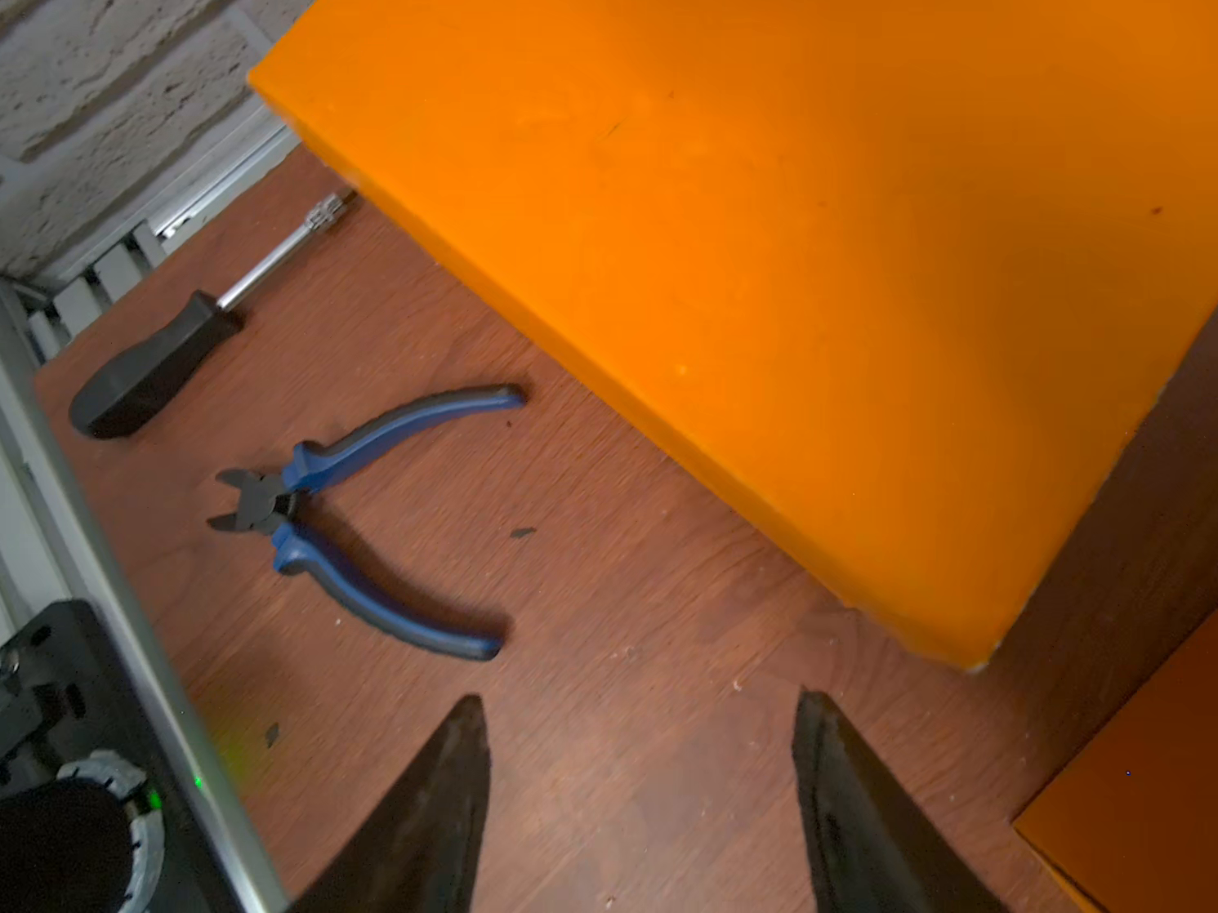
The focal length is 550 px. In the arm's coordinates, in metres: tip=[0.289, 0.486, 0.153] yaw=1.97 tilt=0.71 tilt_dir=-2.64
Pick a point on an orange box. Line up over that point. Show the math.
Orange box: at (866, 193)
Spot straight below the gripper: (685, 634)
Error right in the picture ≈ 0.050 m
Error up in the picture ≈ 0.109 m
Picture right, in the arm's axes = (cos(yaw), sin(yaw)) = (cos(1.97), sin(1.97)) = (-0.389, 0.921)
Picture up, in the arm's axes = (-sin(yaw), cos(yaw)) = (-0.921, -0.389)
Move = error right × picture right + error up × picture up = 0.050 × (-0.389, 0.921) + 0.109 × (-0.921, -0.389) = (-0.120, 0.004) m
New position = tip + move = (0.289, 0.486) + (-0.120, 0.004) = (0.169, 0.490) m
Length of the move = √((-0.120)² + 0.004²) = 0.120 m
Lined up before moving (within 0.02 m)? 0.120 ≥ 0.02, so no
